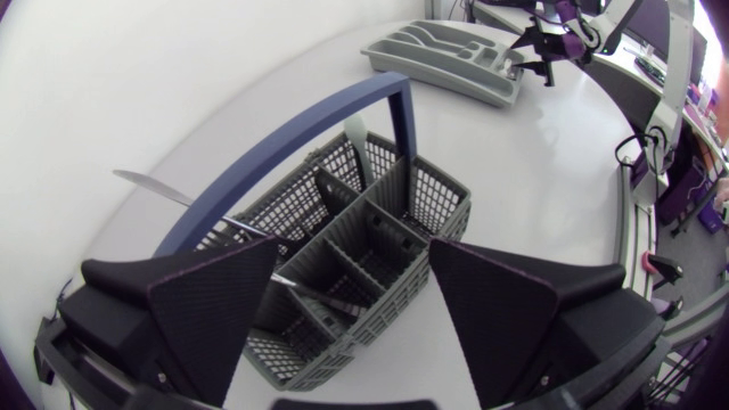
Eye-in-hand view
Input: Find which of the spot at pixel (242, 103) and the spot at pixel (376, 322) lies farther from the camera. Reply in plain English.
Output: The spot at pixel (242, 103), it's more distant.
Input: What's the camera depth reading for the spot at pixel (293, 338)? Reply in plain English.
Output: 25.2 cm from the camera.
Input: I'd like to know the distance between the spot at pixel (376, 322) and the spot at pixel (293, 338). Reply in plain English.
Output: About 12.6 cm apart.
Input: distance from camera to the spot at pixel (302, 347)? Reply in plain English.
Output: I'd estimate 24.4 cm.
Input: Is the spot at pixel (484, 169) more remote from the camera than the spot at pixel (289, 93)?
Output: No
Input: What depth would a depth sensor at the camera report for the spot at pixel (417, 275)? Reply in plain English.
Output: 19.9 cm or so.
